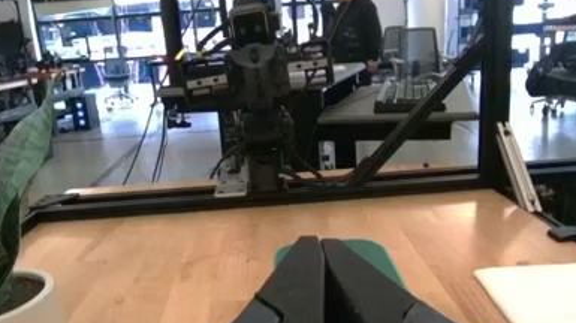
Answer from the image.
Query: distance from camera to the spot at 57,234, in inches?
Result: The camera is 27.4 in from the spot at 57,234.
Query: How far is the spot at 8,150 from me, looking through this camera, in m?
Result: Close to 0.371 m.
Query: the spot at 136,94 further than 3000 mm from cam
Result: yes
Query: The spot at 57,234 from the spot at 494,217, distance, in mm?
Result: Approximately 618 mm.
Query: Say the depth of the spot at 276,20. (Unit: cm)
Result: The spot at 276,20 sits about 60.6 cm away.
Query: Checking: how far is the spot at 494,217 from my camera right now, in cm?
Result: It's about 65.6 cm away.
